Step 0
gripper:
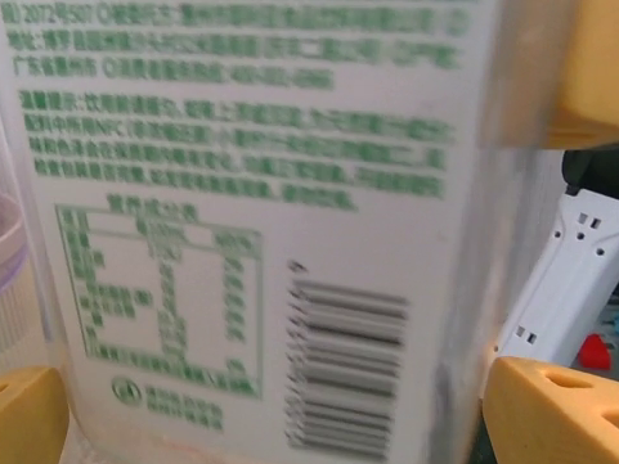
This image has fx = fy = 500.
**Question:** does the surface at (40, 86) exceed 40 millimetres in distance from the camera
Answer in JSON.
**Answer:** {"value": true}

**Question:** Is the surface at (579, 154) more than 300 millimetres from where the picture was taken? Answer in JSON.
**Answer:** {"value": true}

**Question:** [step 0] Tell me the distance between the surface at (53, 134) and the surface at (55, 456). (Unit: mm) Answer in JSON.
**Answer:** {"value_mm": 64}

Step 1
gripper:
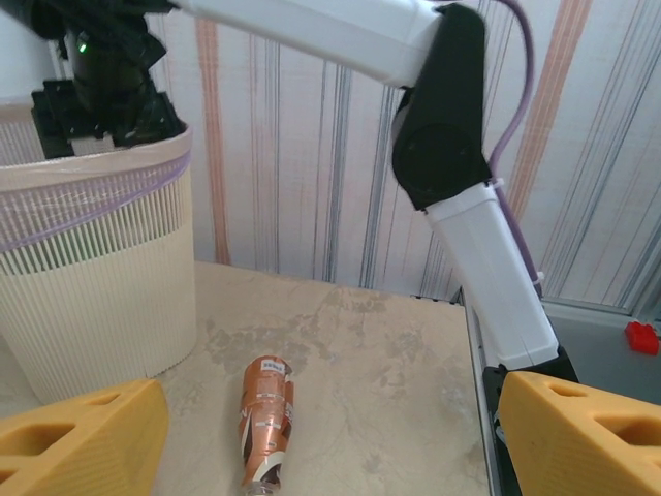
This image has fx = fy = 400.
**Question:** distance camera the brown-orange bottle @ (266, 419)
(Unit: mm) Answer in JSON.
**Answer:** {"value_mm": 412}

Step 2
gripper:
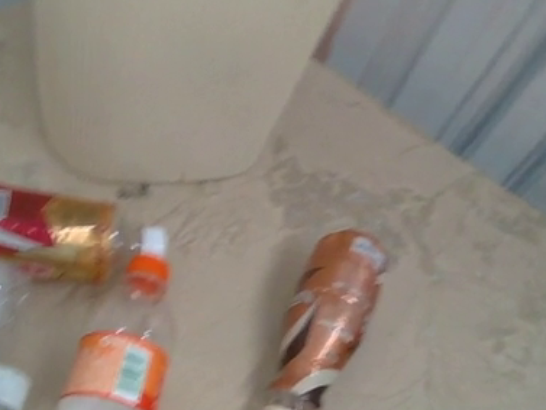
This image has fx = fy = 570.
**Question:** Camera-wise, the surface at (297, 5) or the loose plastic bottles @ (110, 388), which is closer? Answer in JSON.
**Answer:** {"value": "loose plastic bottles @ (110, 388)"}

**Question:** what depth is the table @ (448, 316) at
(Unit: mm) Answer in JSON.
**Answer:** {"value_mm": 493}

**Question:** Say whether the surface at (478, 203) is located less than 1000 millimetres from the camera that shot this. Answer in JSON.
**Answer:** {"value": true}

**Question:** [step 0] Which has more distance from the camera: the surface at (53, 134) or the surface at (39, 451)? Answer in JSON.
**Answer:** {"value": "surface at (39, 451)"}

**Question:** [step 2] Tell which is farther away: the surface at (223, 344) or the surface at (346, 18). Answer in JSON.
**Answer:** {"value": "surface at (346, 18)"}

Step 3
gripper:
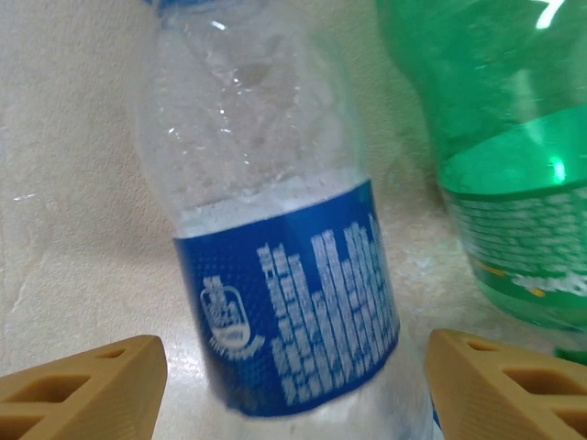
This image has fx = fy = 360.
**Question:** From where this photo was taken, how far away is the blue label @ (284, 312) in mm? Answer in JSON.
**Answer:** {"value_mm": 69}

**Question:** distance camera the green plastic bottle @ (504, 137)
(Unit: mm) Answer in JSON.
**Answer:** {"value_mm": 85}

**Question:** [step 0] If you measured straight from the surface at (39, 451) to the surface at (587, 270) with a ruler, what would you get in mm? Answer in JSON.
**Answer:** {"value_mm": 414}

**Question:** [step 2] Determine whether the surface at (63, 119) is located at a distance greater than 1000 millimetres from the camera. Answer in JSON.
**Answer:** {"value": false}

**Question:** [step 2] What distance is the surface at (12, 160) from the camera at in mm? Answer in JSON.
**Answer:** {"value_mm": 453}

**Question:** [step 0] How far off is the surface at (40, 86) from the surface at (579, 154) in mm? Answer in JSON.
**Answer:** {"value_mm": 442}

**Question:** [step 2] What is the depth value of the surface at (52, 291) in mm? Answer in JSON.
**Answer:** {"value_mm": 385}

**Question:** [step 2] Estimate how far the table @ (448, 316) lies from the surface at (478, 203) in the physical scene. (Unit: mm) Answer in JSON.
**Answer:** {"value_mm": 162}

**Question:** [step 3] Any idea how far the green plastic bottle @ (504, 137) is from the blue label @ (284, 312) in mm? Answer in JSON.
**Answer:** {"value_mm": 66}

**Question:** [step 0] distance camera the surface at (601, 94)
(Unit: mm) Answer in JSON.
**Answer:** {"value_mm": 63}

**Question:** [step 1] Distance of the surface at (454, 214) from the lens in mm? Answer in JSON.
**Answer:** {"value_mm": 319}

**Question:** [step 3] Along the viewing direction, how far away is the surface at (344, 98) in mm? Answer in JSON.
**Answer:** {"value_mm": 112}

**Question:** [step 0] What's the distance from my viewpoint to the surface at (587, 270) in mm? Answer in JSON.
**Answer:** {"value_mm": 406}

